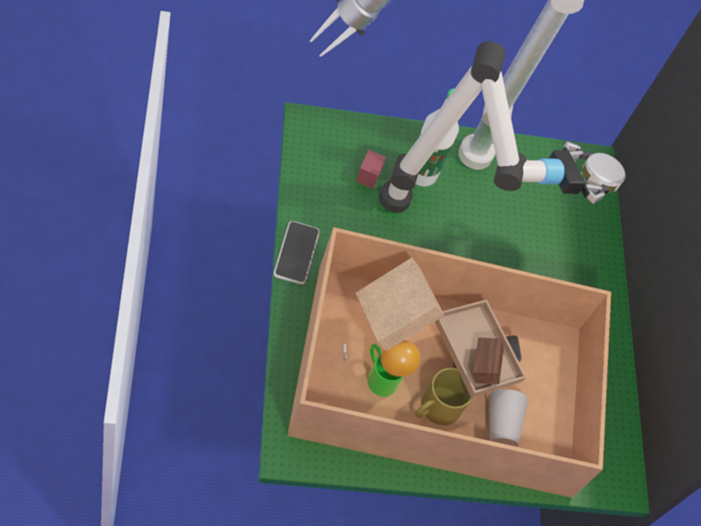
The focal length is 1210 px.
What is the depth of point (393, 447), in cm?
239.9
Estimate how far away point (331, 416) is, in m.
2.317
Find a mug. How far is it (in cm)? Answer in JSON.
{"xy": [381, 376], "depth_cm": 244.4}
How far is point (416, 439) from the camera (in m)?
2.348
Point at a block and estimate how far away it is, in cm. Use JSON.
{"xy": [371, 169], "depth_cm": 271.9}
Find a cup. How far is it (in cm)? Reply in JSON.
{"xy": [507, 416], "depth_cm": 245.7}
